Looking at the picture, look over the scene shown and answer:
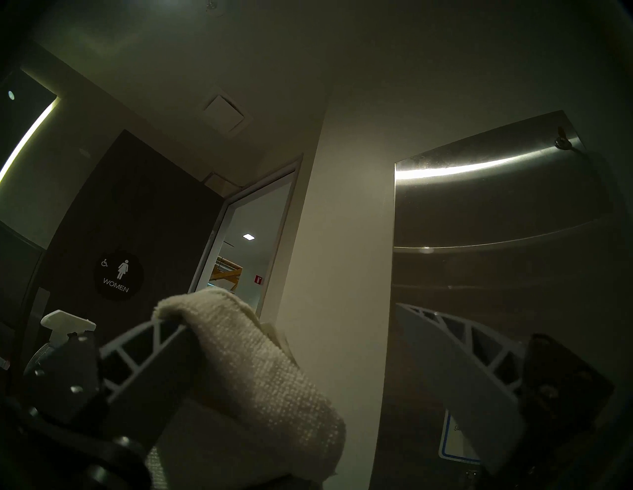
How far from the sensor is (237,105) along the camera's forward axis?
1.533 meters

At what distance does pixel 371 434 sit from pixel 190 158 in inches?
86.06

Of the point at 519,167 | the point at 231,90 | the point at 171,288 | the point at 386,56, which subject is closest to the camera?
the point at 519,167

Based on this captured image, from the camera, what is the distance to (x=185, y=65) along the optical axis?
1.323 metres

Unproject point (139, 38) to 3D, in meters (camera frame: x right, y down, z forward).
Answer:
(-1.094, -1.292, 1.159)

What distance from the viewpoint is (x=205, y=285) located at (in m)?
1.790

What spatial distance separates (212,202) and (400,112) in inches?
66.58

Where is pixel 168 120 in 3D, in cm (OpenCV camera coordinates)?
(-112.8, -96.2, 171.5)

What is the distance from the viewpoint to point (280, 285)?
102.9cm

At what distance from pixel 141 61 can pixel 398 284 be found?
2031 millimetres

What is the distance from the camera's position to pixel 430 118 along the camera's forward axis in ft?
1.728

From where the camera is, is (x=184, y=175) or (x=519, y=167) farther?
(x=184, y=175)

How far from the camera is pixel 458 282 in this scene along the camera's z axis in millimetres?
290

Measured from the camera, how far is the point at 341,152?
70.5 cm

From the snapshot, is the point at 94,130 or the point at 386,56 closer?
the point at 386,56

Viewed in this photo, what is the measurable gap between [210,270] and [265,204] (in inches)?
40.22

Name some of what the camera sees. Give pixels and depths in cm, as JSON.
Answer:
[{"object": "dispenser", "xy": [497, 212], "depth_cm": 29.3}, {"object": "WOMEN sign", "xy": [118, 276], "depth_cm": 130.7}]

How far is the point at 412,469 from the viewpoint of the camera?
219 mm
